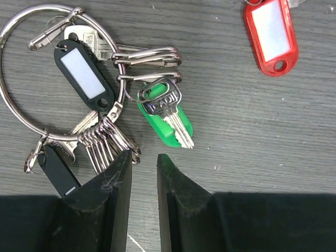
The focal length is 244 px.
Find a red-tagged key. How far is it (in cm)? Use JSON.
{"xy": [269, 22], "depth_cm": 13.0}
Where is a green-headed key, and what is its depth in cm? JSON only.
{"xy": [164, 119], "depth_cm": 15.7}
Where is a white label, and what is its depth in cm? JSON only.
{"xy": [82, 74], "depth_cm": 14.7}
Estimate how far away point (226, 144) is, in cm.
16.6
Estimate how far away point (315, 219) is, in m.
0.033
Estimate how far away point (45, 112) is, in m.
0.163
